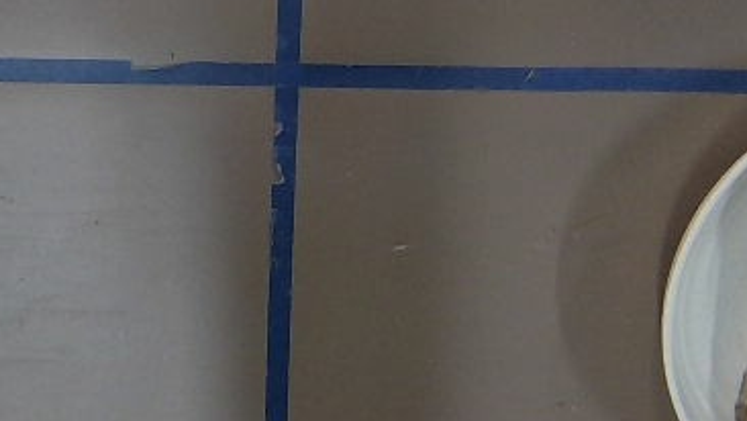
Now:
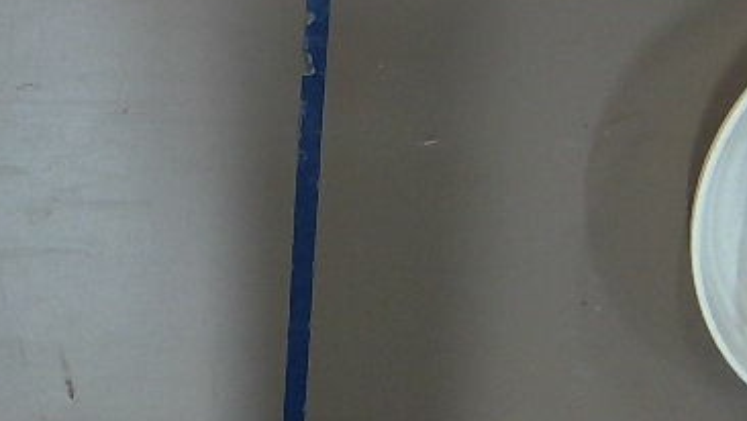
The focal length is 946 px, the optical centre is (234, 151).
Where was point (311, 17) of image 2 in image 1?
[279, 128]
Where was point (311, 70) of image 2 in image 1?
[280, 179]
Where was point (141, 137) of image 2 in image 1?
[113, 248]
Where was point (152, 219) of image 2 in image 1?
[125, 328]
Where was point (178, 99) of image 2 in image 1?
[149, 209]
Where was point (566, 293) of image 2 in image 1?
[541, 394]
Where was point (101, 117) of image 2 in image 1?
[73, 228]
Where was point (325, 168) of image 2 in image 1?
[297, 275]
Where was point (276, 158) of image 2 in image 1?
[248, 265]
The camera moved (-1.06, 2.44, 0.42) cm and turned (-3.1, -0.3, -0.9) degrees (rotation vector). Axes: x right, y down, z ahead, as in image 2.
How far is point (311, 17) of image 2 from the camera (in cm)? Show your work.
Match in image 1: (279, 128)
Lens distortion: small
Without the rotation = (279, 128) rotated by (3.1, 0.3, 0.9) degrees = (285, 77)
Disparity in y = 77 − 17 = 60 px
Pixels from centre = 77 − 151 = -74 px
Depth = (focal length × move down − pixels from centre × move ahead) ÷ disparity = (946 × 2.44 − (-74) × 0.42) ÷ 60 = (2308.24 − (-31.08)) ÷ 60 = 2339.32 ÷ 60 = 39.0 cm
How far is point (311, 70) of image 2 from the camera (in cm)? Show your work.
Match in image 1: (280, 179)
Lens distortion: small
Without the rotation = (280, 179) rotated by (3.1, 0.3, 0.9) degrees = (285, 129)
Disparity in y = 129 − 70 = 59 px
Pixels from centre = 129 − 151 = -22 px
Depth = (focal length × move down − pixels from centre × move ahead) ÷ disparity = (946 × 2.44 − (-22) × 0.42) ÷ 59 = (2308.24 − (-9.24)) ÷ 59 = 2317.48 ÷ 59 = 39.3 cm
